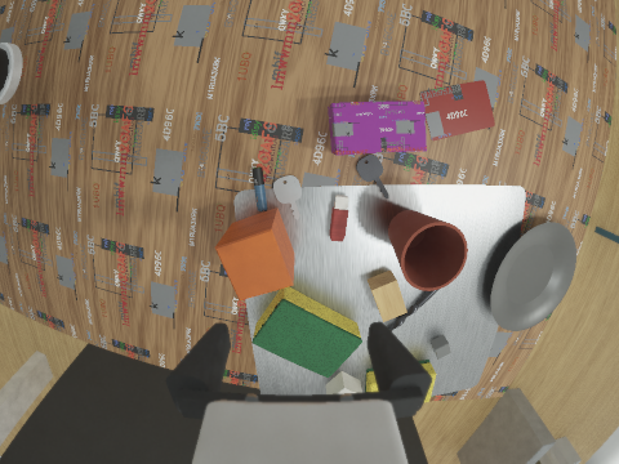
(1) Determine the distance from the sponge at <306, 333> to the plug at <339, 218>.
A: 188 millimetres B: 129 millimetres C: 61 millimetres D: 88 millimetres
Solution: B: 129 millimetres
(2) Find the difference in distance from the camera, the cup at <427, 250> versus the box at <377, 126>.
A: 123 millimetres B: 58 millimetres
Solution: B: 58 millimetres
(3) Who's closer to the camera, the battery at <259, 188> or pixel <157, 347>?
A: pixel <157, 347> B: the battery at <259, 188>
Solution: B: the battery at <259, 188>
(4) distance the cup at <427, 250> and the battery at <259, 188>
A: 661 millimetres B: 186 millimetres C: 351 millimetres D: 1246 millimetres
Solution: B: 186 millimetres
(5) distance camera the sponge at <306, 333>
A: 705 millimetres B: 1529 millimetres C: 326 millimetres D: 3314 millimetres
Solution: C: 326 millimetres
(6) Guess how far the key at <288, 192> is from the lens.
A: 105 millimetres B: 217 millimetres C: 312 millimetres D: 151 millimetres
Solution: C: 312 millimetres
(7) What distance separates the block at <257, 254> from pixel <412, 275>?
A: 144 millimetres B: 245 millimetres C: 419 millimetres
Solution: A: 144 millimetres
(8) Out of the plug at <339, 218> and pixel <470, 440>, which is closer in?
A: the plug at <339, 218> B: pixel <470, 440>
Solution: A: the plug at <339, 218>
